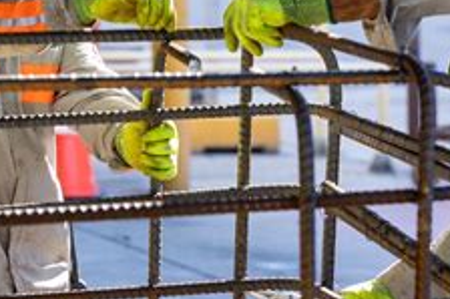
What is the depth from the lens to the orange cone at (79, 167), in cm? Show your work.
Edge pixels: (68, 128), (80, 199)
Real span across the view ~ 33.4 cm
Span in the image = sqrt((80 - 68)**2 + (199 - 128)**2) = 72 px
Focal length ~ 3060 px
Distance from the camera = focal length * real span / span in the image = 3060 * 33.4 / 72 = 1419.5 cm
